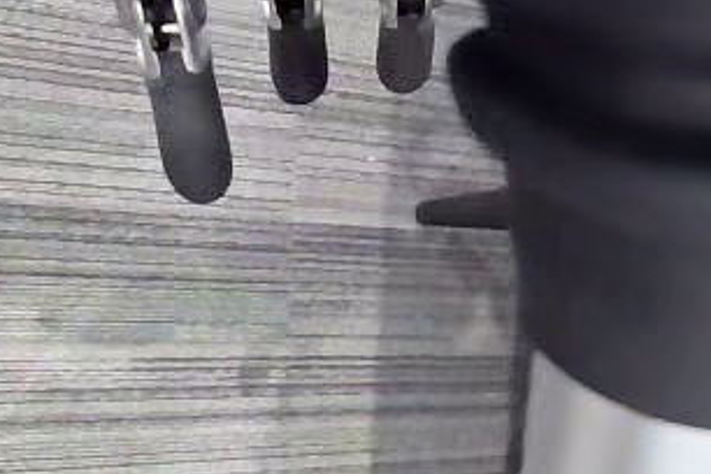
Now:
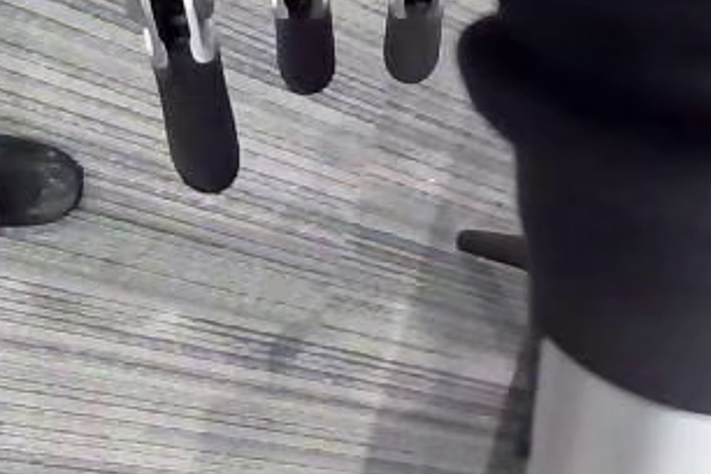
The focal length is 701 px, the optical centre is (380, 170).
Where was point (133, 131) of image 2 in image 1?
[33, 179]
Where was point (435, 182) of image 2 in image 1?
[376, 159]
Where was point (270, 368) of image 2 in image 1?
[244, 393]
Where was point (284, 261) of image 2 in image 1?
[232, 279]
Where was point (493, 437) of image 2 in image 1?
[507, 413]
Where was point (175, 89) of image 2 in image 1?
on the gripper
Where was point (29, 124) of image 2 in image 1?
out of view
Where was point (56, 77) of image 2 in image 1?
out of view
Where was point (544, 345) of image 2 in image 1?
on the gripper
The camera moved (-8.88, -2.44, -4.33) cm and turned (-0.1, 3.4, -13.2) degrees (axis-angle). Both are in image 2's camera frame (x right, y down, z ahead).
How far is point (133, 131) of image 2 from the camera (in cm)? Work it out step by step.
In image 1: (33, 179)
Lens distortion: small
With the camera's turn undone = (33, 179) rotated by (0.1, -3.4, 13.2) degrees = (-13, 91)
Shift in x = -13 - 133 = -146 px
Pixels from centre = -13 - 380 = -393 px
Depth = (focal length * move right - pixels from centre * move ahead) / shift = (701 * (-8.88) - (-393) * (-4.33)) / (-146) = (-6224.88 - 1701.69) / (-146) = -7926.57 / (-146) = 54.3 cm
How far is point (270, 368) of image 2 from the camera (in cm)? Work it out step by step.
In image 1: (244, 393)
Lens distortion: small
With the camera's turn undone = (244, 393) rotated by (0.1, -3.4, 13.2) degrees = (152, 353)
Shift in x = 152 - 270 = -118 px
Pixels from centre = 152 - 380 = -228 px
Depth = (focal length * move right - pixels from centre * move ahead) / shift = (701 * (-8.88) - (-228) * (-4.33)) / (-118) = (-6224.88 - 987.24) / (-118) = -7212.12 / (-118) = 61.1 cm
